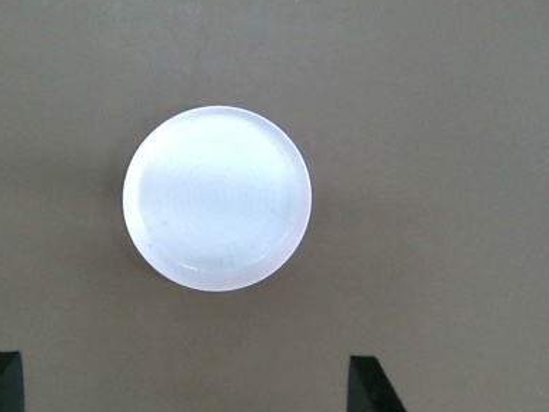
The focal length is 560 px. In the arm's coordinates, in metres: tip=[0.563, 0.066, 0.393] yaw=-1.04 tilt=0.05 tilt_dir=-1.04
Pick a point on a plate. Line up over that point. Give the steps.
Plate: at (216, 186)
Going straight down, the gripper lands at: (194, 182)
Gap right in the image ≈ 0.022 m
Gap up in the image ≈ -0.005 m
Image right, in the arm's axes = (cos(yaw), sin(yaw)) = (cos(-1.04), sin(-1.04)) = (0.506, -0.862)
Image up, in the arm's axes = (-sin(yaw), cos(yaw)) = (0.862, 0.506)
Move = gap right × image right + gap up × image up = 0.022 × (0.506, -0.862) + (-0.005) × (0.862, 0.506) = (0.007, -0.021) m
Goal = tip + move = (0.563, 0.066) + (0.007, -0.021) = (0.570, 0.045) m
Distance to move = √(0.007² + (-0.021)²) = 0.022 m
Lined up before moving (within 0.02 m)? 0.022 ≥ 0.02, so no
